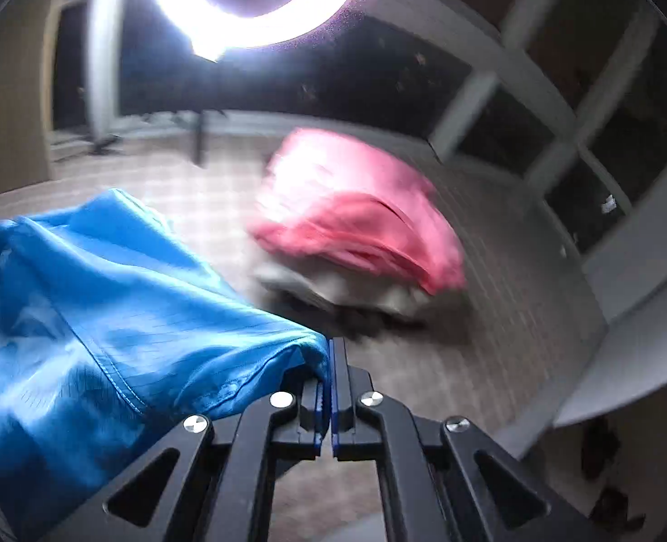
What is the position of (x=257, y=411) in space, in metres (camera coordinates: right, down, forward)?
(-0.022, 0.040, 0.071)

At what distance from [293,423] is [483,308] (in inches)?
20.69

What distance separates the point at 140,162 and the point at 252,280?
0.33 meters

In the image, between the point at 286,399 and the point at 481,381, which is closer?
the point at 286,399

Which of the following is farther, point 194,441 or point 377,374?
point 377,374

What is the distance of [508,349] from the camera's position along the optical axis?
46.0 centimetres

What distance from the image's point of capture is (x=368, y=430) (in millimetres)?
70

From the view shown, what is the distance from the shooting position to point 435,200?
0.67 m

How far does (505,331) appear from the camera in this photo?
0.48 m

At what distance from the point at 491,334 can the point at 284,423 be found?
0.51 metres

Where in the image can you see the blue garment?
(99, 305)

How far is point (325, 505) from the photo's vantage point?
0.23 metres

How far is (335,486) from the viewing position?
0.24 meters

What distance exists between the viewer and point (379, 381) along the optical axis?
34.0 cm

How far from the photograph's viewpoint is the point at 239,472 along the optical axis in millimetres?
46

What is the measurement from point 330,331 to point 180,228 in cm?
25.7

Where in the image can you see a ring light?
(254,0)

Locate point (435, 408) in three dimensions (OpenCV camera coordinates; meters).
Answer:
(0.145, 0.194, 0.341)

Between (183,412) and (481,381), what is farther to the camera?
(481,381)
